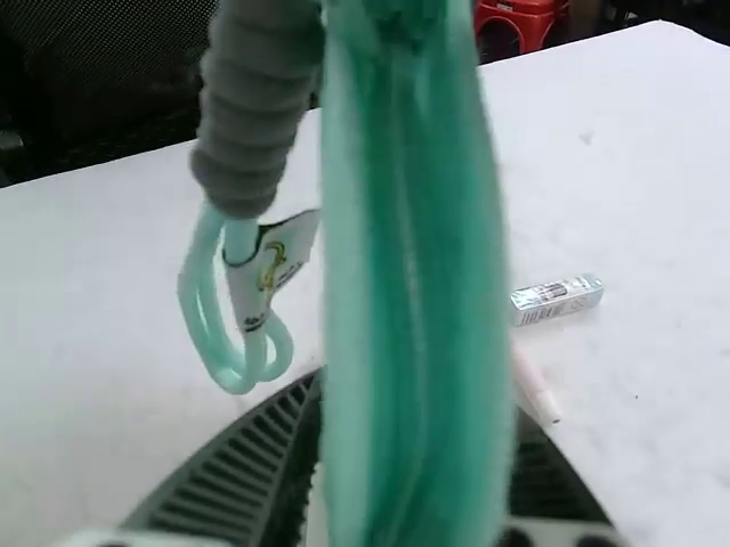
Seen from the camera, the green pouch at pixel (411, 286) lies at a depth of seven centimetres.
The surface at (149, 332) lies at roughly thirty-one centimetres from the camera.
In this image, the depth of the surface at (509, 109) is roughly forty-nine centimetres.
The surface at (353, 68) has a depth from the camera of eight centimetres.
Measured from the camera, the surface at (696, 507) is twenty-three centimetres away.
The surface at (42, 427) appears at a camera distance of twenty-six centimetres.
